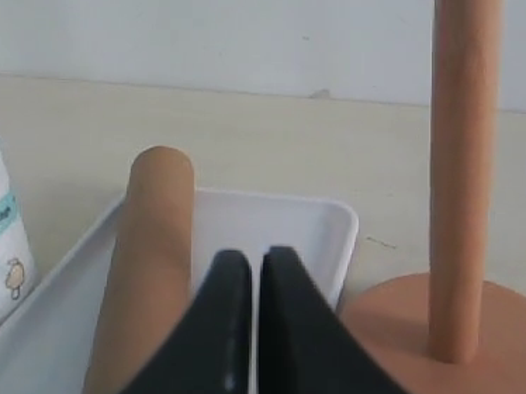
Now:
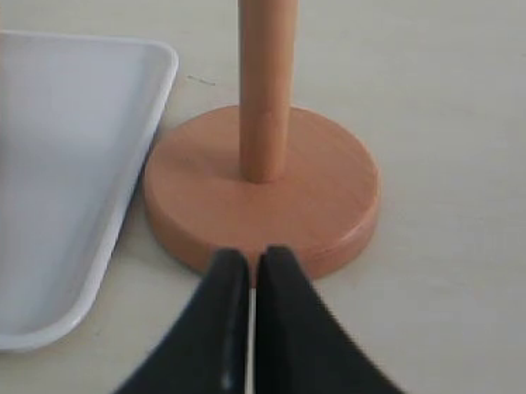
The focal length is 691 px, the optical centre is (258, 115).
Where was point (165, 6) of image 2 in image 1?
[343, 164]
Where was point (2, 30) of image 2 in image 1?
[197, 188]
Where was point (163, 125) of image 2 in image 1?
[347, 290]
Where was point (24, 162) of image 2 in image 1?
hidden
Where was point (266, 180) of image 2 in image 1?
[458, 361]
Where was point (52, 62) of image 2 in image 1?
[240, 219]
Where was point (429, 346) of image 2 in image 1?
out of view
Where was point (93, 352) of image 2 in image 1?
out of view
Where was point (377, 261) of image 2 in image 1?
out of view
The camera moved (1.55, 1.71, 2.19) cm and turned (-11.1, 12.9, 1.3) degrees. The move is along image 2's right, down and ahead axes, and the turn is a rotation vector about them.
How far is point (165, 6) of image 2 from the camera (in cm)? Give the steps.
Match in image 1: (343, 164)
Lens distortion: small
With the camera's turn undone = (343, 164) rotated by (11.1, -12.9, -1.3) degrees = (186, 29)
Shift in y = 29 - 6 = 23 px
Pixels from centre = 29 - 115 = -86 px
Depth = (focal length * move down - pixels from centre * move ahead) / shift = (691 * 1.71 - (-86) * 2.19) / 23 = (1181.61 - (-188.34)) / 23 = 1369.95 / 23 = 59.6 cm
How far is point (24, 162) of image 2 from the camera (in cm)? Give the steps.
Match in image 1: hidden, so can't triangulate
Depth by eye: about 41.2 cm
